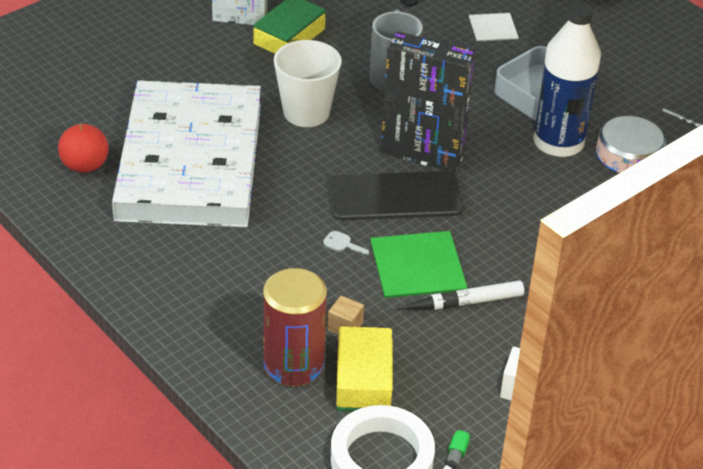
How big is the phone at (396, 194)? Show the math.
Physical size ≈ 16.1 cm
Edge pixels: (330, 198), (460, 192)
Apparent size = √((460 − 330)² + (198 − 192)²) = 130 px
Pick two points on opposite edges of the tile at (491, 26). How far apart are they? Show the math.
Physical size ≈ 5.7 cm
Edge pixels: (473, 27), (513, 26)
Apparent size = √((513 − 473)² + (27 − 26)²) = 40 px
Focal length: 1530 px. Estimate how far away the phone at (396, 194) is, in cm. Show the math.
Depth = focal length × physical size ÷ apparent size = 1530 × 16.1 ÷ 130 = 189.5 cm
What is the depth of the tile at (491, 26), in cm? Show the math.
Depth = focal length × physical size ÷ apparent size = 1530 × 5.7 ÷ 40 = 218.0 cm
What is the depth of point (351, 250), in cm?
181.9
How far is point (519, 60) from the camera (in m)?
2.060
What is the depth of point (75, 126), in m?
1.885
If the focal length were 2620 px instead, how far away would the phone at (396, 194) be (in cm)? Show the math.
Depth = focal length × physical size ÷ apparent size = 2620 × 16.1 ÷ 130 = 324.5 cm
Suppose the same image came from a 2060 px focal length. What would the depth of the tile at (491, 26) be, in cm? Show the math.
Depth = focal length × physical size ÷ apparent size = 2060 × 5.7 ÷ 40 = 293.6 cm
